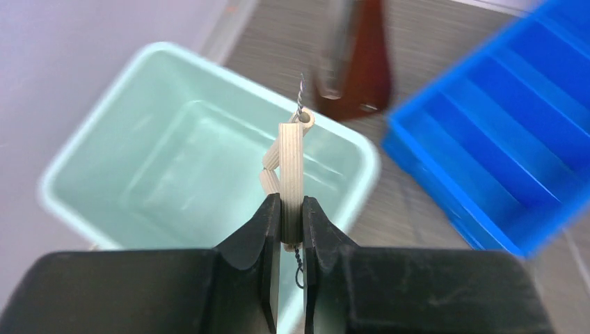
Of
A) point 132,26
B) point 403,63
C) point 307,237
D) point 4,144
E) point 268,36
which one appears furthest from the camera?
point 268,36

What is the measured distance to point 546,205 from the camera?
1.111 ft

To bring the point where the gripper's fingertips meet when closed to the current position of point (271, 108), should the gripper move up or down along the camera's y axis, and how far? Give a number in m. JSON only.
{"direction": "up", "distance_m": 0.081}

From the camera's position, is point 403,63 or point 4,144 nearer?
point 4,144

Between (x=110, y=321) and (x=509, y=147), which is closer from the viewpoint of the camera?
(x=110, y=321)

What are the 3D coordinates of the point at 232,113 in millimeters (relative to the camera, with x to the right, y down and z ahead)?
(-85, -74, 411)

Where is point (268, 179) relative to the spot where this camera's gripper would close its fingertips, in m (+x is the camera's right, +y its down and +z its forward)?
(-0.011, -0.012, 0.008)

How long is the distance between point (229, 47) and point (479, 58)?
0.37 m

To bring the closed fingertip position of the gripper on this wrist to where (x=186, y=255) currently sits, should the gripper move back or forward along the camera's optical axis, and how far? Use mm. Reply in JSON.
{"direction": "back", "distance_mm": 115}

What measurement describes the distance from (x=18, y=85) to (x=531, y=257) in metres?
0.61

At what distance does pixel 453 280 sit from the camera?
32 millimetres

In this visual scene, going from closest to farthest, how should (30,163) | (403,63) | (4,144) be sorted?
(4,144), (30,163), (403,63)

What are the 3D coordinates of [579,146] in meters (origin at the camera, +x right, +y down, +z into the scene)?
(0.339, -0.025, 0.355)

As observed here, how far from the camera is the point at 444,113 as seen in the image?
1.299 feet

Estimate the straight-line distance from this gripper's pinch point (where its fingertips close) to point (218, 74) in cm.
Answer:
21.9

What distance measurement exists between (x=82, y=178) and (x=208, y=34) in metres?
0.32

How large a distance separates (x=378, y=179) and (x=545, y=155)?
220 millimetres

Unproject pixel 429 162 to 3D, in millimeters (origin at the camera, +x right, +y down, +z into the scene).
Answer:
(148, -6, 330)

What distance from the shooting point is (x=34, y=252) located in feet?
1.30

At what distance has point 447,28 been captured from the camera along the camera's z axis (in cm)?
47.2

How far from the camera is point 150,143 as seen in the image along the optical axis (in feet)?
1.31

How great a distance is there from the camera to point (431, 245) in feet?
1.26

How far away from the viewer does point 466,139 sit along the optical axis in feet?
1.28

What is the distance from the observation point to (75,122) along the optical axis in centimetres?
38.0

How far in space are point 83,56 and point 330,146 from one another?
1.031ft

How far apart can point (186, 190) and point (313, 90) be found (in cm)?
23.5
